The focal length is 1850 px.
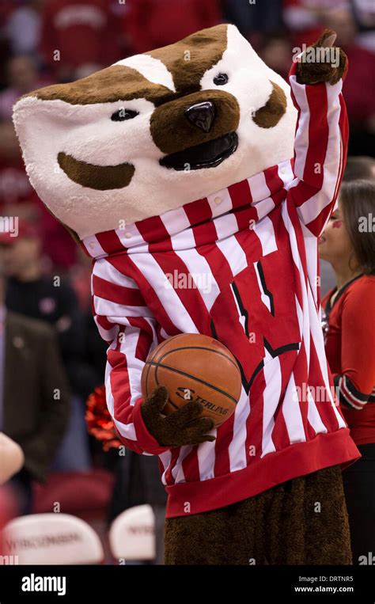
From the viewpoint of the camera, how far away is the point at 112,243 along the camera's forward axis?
4.22m

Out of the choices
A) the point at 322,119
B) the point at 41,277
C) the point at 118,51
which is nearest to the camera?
the point at 322,119

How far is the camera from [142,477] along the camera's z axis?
269 inches

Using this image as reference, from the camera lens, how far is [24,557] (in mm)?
6355

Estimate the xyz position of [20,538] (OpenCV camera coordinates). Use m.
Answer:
(-0.57, 0.81, 6.31)

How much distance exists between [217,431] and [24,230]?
4.68 meters

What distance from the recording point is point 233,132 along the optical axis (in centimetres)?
414

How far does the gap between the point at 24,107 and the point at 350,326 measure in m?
1.04

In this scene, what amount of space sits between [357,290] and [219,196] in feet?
2.32

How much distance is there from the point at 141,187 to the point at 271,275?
1.17 feet

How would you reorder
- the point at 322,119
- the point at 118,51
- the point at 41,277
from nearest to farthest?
the point at 322,119 < the point at 41,277 < the point at 118,51

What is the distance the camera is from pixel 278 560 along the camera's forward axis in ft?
13.3

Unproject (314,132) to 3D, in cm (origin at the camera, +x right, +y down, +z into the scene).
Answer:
(28, -37, 407)

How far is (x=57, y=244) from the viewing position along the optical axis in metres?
9.94

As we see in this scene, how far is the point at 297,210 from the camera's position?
4301mm

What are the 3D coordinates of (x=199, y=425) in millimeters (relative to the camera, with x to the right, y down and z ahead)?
(25, 257, 3846)

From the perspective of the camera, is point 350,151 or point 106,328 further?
point 350,151

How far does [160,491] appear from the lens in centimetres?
644

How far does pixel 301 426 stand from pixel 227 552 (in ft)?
1.05

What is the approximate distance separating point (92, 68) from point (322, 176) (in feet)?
19.8

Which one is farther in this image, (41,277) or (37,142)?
(41,277)

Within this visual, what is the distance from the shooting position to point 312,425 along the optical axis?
411cm

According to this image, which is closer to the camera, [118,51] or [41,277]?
[41,277]
